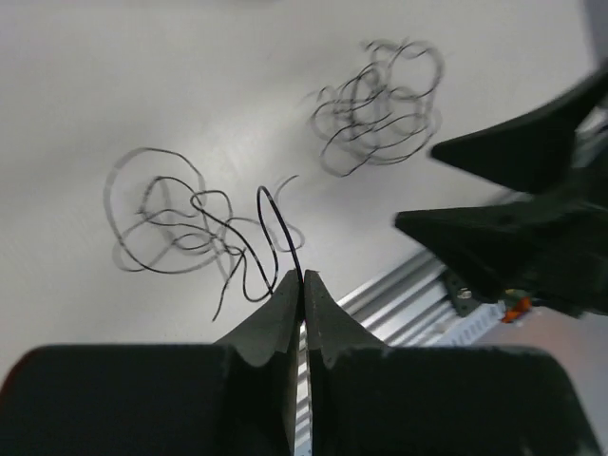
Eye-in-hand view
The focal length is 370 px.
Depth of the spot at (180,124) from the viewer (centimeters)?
33.2

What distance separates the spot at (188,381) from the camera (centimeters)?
3.1

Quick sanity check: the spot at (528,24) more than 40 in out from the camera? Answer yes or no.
No

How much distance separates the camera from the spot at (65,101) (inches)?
11.8

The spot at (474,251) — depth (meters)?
0.219

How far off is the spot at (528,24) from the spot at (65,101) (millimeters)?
513

